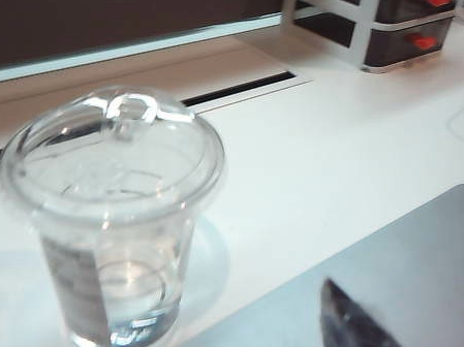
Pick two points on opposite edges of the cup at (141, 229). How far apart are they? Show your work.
Actual size: about 11.9 cm
Endpoints: (78, 98), (179, 308)
Size in pixels = sqrt((179 - 78)^2 + (308 - 98)^2) = 233 px
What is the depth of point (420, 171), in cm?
36.8
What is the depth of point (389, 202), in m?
0.335
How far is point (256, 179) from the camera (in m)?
0.358
